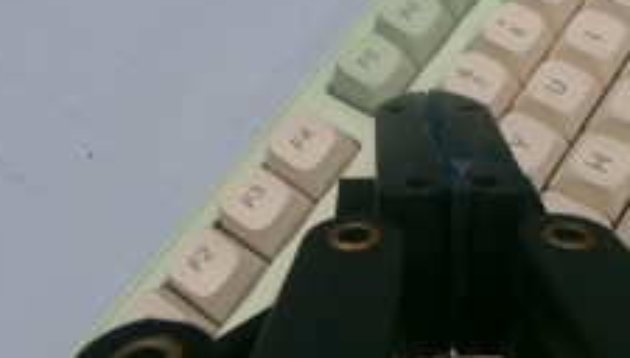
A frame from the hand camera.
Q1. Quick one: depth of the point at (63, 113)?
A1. 24.7cm

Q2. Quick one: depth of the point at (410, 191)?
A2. 8.5cm

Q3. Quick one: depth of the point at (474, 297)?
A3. 8.6cm

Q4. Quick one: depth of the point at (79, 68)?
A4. 25.8cm

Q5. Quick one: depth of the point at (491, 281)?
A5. 8.5cm

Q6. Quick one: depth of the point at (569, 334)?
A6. 6.2cm

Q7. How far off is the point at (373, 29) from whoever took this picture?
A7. 16.7cm

